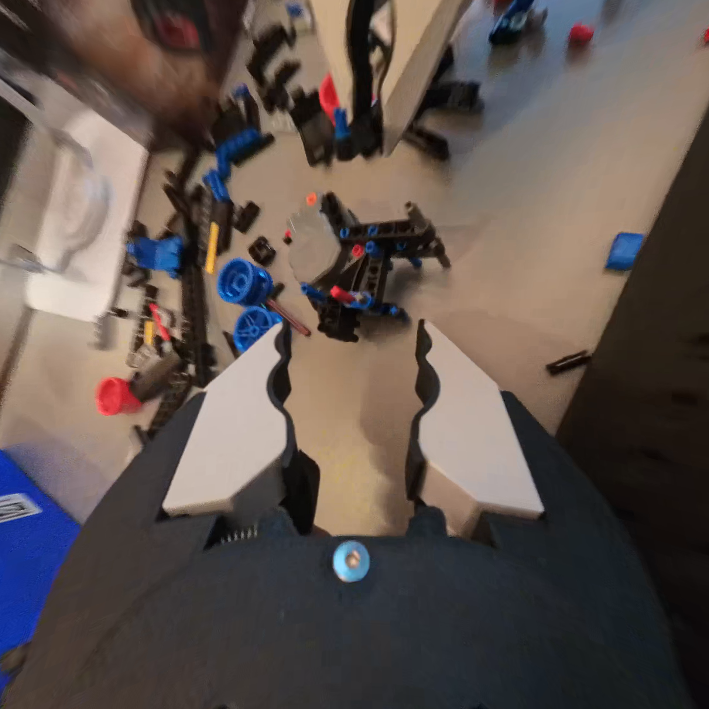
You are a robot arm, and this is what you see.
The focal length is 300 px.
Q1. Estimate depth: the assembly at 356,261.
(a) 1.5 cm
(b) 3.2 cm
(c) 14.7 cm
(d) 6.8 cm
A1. c

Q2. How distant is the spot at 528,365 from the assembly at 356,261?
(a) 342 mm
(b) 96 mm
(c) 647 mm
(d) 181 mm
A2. b

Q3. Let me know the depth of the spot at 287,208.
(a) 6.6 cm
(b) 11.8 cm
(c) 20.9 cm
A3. c

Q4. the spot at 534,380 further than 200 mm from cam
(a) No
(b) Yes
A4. a

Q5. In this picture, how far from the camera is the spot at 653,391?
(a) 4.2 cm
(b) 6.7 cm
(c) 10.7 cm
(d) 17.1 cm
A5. c

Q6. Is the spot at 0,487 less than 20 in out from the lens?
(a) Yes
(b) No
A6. a

